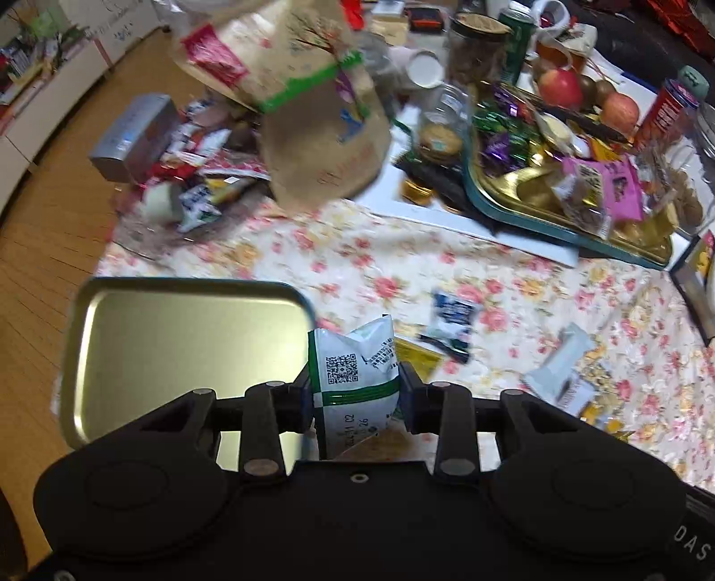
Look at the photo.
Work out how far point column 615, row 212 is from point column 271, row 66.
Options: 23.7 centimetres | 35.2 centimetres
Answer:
35.2 centimetres
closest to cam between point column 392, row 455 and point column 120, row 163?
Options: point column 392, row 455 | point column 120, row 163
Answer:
point column 392, row 455
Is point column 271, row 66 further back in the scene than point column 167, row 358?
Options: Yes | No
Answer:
No
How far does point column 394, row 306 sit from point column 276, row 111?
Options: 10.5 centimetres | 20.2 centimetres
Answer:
20.2 centimetres
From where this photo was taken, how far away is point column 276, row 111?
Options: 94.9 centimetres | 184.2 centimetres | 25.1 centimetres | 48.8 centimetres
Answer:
25.1 centimetres
